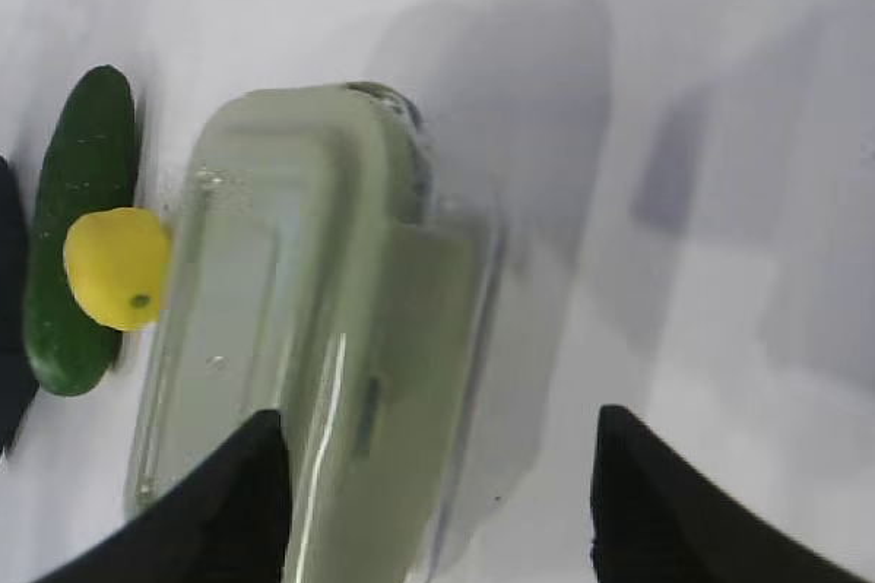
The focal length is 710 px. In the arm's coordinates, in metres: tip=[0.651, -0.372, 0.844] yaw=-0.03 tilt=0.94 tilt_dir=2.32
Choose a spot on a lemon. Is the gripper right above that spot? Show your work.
Lemon: pixel (113, 268)
Spot straight below the gripper: (612, 453)
Gap right in the picture ≈ -0.217 m
Gap up in the picture ≈ 0.077 m
Picture right, in the arm's axes = (cos(yaw), sin(yaw)) = (cos(-0.03), sin(-0.03)) = (1.000, -0.030)
Picture up, in the arm's axes = (-sin(yaw), cos(yaw)) = (0.030, 1.000)
Move = gap right × picture right + gap up × picture up = -0.217 × (1.000, -0.030) + 0.077 × (0.030, 1.000) = (-0.215, 0.084) m
New position = tip + move = (0.651, -0.372) + (-0.215, 0.084) = (0.436, -0.288) m
Length of the move = √((-0.215)² + 0.084²) = 0.231 m
Lined up (within 0.02 m)? 0.231 ≥ 0.02, so no
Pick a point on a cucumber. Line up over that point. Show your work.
Cucumber: pixel (92, 151)
Spot straight below the gripper: (612, 453)
Gap right in the picture ≈ -0.278 m
Gap up in the picture ≈ 0.150 m
Picture right, in the arm's axes = (cos(yaw), sin(yaw)) = (cos(-0.03), sin(-0.03)) = (1.000, -0.030)
Picture up, in the arm's axes = (-sin(yaw), cos(yaw)) = (0.030, 1.000)
Move = gap right × picture right + gap up × picture up = -0.278 × (1.000, -0.030) + 0.150 × (0.030, 1.000) = (-0.274, 0.158) m
New position = tip + move = (0.651, -0.372) + (-0.274, 0.158) = (0.377, -0.214) m
Length of the move = √((-0.274)² + 0.158²) = 0.316 m
Lined up already (within 0.02 m)? 0.316 ≥ 0.02, so no
